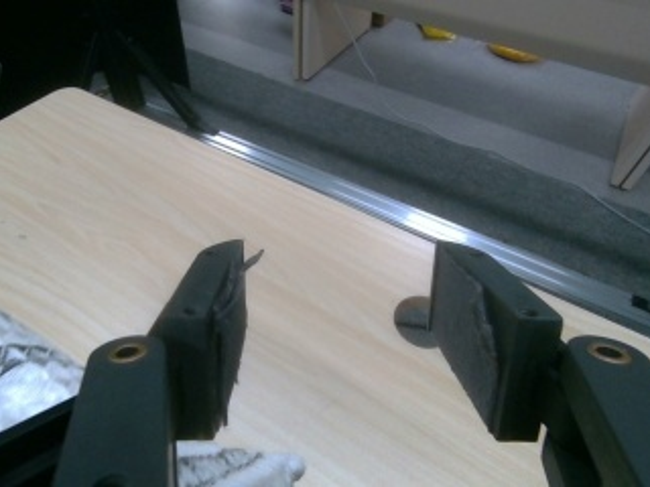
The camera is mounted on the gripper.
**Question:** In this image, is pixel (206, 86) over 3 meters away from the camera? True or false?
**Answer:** false

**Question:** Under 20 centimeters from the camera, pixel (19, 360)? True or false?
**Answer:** true

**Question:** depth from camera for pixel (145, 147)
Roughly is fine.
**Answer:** approx. 50 centimeters

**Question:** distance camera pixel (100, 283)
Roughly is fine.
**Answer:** approx. 38 centimeters

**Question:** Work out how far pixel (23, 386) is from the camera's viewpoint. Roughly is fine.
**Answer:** approx. 13 centimeters

